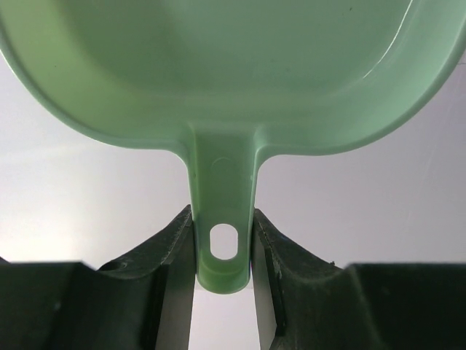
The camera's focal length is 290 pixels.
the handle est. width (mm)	24
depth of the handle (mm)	108
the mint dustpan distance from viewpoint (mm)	115
